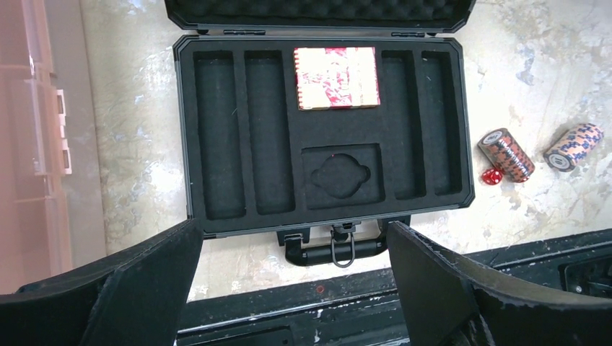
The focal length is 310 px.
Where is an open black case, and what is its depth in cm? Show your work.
Position in the image: (217, 143)
Opposite edges: (182, 132), (468, 132)
Size in the image = 468 - 182 = 286 px
Actual size ≈ 33.0 cm
Depth = focal length × actual size / size in the image = 310 × 33.0 / 286 = 35.8 cm
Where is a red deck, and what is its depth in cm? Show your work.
Position in the image: (337, 77)
Opposite edges: (296, 79), (376, 75)
Size in the image = √((376 - 296)² + (79 - 75)²) = 80 px
Actual size ≈ 8.9 cm
Depth = focal length × actual size / size in the image = 310 × 8.9 / 80 = 34.5 cm
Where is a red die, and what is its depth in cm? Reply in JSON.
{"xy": [492, 177], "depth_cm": 43.3}
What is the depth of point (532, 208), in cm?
46.3
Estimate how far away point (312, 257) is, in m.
0.370
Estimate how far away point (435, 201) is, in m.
0.368
